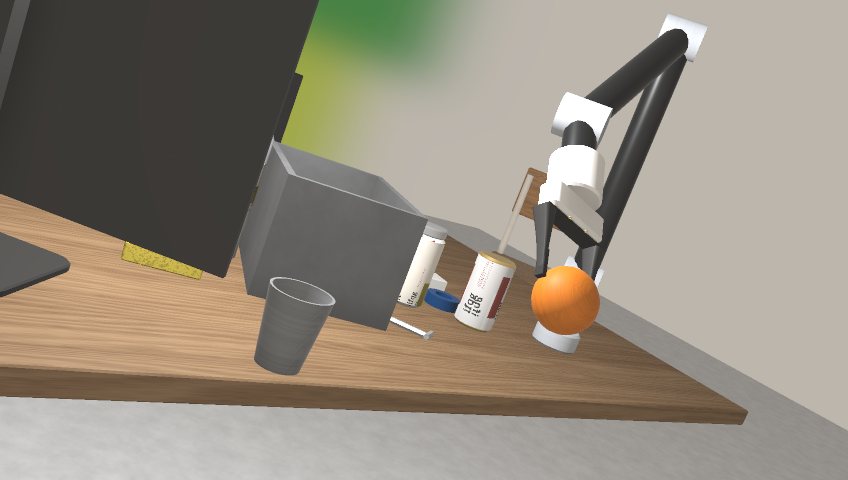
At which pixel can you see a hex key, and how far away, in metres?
(412, 328), 1.146 metres

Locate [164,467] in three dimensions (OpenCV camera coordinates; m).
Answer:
(-0.578, 0.507, 1.758)

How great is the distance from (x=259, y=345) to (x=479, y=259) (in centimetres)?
53.2

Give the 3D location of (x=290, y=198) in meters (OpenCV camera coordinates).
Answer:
(-0.173, -0.054, 1.023)

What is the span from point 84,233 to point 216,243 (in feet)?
1.105

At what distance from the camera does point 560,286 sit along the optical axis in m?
0.894

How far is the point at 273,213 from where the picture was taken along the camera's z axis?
1034 millimetres

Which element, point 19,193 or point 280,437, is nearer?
point 19,193

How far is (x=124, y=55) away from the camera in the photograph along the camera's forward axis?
0.774 meters

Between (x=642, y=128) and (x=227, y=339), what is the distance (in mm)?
765

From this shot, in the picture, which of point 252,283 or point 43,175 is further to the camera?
point 252,283

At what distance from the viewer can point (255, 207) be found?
121.0 centimetres

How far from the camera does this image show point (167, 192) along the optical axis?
2.602ft

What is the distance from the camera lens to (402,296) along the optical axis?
4.155ft

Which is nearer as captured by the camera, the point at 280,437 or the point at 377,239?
the point at 377,239

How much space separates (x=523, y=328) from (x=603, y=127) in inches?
19.56

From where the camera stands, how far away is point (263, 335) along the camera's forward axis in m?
0.825

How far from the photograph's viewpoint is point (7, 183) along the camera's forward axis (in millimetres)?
801
